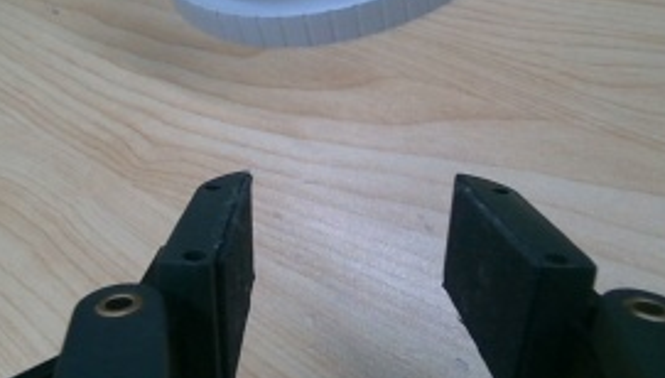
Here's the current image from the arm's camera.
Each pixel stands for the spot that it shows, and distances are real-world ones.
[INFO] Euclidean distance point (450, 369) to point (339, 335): 1.2 inches
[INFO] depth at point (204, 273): 2.9 inches
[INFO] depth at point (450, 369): 5.3 inches
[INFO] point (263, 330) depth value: 5.8 inches
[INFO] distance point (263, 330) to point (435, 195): 2.6 inches
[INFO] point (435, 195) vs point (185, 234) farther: point (435, 195)
